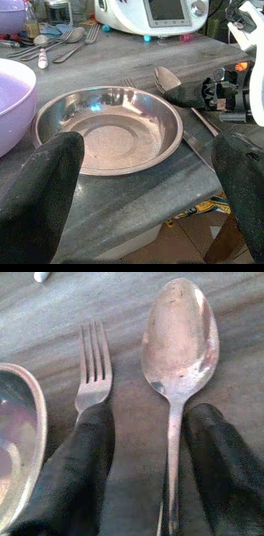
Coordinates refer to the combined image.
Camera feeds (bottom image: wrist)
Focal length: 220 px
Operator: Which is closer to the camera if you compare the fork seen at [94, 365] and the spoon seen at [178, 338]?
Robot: spoon
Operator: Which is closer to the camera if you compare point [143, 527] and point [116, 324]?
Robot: point [143, 527]
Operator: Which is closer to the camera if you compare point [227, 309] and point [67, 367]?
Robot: point [227, 309]
